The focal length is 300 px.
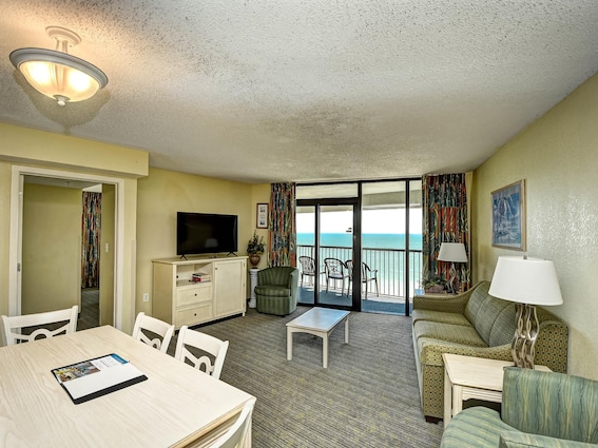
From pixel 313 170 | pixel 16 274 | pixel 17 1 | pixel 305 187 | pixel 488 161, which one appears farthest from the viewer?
pixel 305 187

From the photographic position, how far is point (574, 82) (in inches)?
75.2

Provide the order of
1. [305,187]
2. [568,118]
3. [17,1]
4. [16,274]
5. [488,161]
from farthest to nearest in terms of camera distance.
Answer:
[305,187], [488,161], [16,274], [568,118], [17,1]

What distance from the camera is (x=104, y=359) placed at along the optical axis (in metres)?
1.58

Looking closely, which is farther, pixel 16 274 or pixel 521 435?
pixel 16 274

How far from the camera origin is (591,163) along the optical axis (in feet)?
6.15

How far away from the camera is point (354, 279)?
5.52 m

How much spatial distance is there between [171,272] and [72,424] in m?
3.24

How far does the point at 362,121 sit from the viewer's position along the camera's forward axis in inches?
101

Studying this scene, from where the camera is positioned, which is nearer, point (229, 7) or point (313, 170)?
point (229, 7)

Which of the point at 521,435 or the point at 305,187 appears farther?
the point at 305,187

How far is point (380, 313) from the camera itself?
17.3 ft

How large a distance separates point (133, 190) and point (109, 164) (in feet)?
1.69

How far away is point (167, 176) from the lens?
4670mm

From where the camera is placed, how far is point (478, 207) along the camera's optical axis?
14.6 ft

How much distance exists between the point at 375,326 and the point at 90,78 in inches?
176

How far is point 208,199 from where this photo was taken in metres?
5.32

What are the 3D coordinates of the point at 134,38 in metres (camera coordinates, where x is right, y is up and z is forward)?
(-0.81, 0.91, 1.43)

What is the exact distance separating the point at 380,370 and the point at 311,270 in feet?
9.96

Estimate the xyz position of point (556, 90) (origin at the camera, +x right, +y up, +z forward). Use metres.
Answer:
(1.69, 0.88, 2.01)

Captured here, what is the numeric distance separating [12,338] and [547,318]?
3.77 meters

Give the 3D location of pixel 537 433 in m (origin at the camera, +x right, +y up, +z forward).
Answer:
(1.19, -1.05, 1.53)

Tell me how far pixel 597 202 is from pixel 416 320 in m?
2.17
